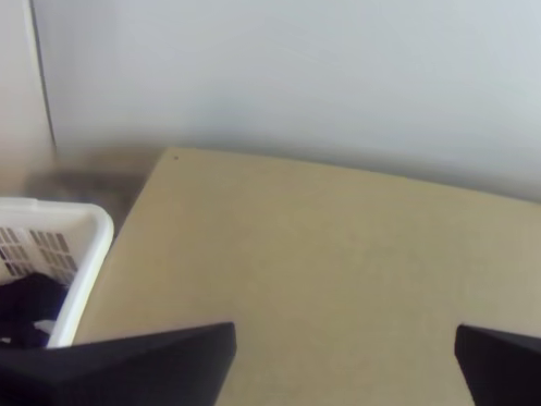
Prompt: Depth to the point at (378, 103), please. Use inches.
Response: It's about 22.9in away.

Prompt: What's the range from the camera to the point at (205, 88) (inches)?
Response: It's roughly 24.5in from the lens.

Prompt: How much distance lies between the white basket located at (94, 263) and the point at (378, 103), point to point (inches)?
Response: It's about 18.8in.

